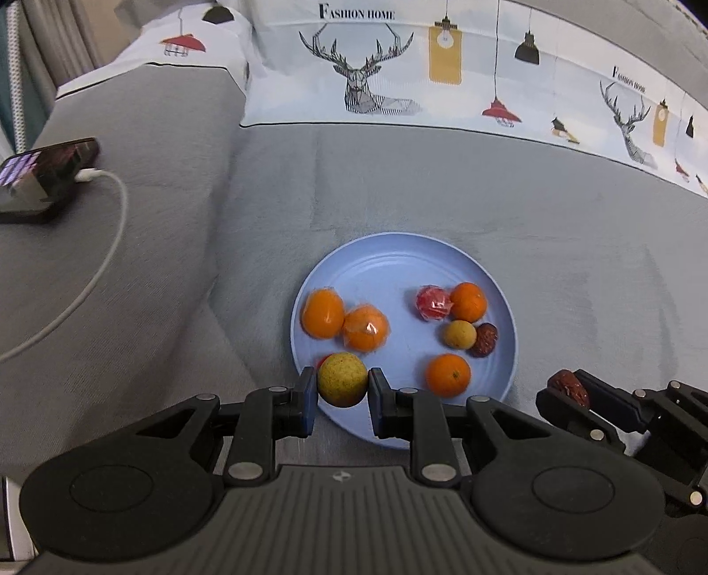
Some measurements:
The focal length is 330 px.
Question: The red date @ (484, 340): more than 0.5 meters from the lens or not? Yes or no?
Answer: no

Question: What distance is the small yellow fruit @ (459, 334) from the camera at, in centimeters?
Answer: about 27.2 centimeters

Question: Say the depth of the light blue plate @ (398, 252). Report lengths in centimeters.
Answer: about 32.2 centimeters

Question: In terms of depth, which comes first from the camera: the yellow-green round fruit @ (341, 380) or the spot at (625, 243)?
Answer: the yellow-green round fruit @ (341, 380)

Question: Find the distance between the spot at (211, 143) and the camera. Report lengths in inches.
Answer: about 10.9 inches

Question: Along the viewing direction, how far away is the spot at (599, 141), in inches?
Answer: about 18.5 inches

